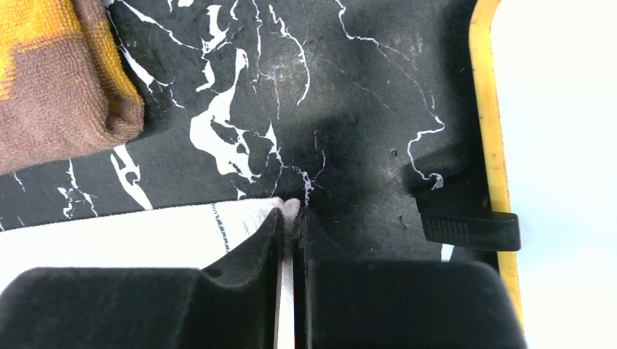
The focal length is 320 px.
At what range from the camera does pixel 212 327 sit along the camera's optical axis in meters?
0.04

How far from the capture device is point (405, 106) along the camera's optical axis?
0.13 m

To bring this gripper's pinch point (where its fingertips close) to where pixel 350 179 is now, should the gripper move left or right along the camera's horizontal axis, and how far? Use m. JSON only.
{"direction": "right", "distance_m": 0.027}

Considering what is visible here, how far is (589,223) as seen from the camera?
96 millimetres

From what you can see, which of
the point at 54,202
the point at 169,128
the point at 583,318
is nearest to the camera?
the point at 583,318

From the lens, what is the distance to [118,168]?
0.16 metres

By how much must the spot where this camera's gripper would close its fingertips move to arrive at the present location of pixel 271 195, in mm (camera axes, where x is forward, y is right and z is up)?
(2, -10, 9)

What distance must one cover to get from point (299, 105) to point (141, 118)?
71 mm

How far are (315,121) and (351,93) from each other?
0.064ft

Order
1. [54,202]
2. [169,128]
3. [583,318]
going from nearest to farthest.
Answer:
[583,318], [169,128], [54,202]

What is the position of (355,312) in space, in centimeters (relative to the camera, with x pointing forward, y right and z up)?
(3.3, 0.5, -1.4)

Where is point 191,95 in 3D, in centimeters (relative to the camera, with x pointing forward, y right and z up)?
(14.0, -5.2, 3.7)

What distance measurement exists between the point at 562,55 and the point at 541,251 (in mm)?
64

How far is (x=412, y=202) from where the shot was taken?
0.14 m

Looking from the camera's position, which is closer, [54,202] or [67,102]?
[67,102]

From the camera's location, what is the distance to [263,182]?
0.15 meters

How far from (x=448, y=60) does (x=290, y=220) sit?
9.6 centimetres

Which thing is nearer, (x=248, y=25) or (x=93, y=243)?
(x=248, y=25)

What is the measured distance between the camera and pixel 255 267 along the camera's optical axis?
7.6 cm

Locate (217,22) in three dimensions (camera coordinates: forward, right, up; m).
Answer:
(0.129, -0.037, 0.064)

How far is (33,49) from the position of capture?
115 mm

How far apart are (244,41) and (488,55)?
0.09 metres

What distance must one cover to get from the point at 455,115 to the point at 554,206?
0.162ft

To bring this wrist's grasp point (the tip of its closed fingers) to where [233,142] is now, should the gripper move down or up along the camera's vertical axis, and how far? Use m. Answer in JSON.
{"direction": "up", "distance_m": 0.033}

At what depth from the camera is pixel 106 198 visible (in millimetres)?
163

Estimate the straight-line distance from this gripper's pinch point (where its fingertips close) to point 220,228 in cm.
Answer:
3.8
